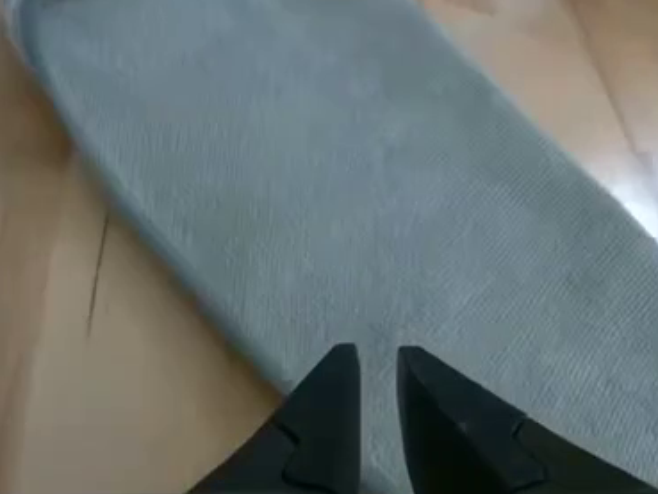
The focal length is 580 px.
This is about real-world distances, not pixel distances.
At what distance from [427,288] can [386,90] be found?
8.2 cm

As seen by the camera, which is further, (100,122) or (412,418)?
(100,122)

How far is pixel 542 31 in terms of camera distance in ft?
0.979

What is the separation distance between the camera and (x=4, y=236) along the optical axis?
0.148 m

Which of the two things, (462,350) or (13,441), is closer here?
(13,441)

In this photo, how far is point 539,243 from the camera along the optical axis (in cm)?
20.3

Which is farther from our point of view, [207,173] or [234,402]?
[207,173]

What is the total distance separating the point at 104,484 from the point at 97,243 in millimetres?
62

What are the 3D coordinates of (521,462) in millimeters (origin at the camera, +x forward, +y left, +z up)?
(62, -21, -24)

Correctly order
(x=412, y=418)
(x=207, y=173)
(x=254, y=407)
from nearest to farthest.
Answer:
(x=412, y=418)
(x=254, y=407)
(x=207, y=173)

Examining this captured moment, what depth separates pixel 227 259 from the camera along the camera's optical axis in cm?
16.2

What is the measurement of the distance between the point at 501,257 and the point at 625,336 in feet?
0.165

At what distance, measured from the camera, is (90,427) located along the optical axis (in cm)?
13.2

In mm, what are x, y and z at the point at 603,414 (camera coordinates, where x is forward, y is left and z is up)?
(177, -86, -53)

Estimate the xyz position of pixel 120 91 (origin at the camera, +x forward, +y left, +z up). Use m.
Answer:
(0.179, 0.063, 0.047)

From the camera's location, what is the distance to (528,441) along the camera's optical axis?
0.221 ft

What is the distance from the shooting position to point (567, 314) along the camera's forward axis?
19.1 cm

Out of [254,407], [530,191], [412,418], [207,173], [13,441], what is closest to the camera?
[412,418]

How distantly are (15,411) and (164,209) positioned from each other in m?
0.064

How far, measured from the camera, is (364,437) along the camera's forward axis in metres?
0.150

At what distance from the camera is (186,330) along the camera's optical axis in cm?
15.2

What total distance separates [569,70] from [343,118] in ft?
0.491

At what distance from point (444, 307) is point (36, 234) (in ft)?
0.386
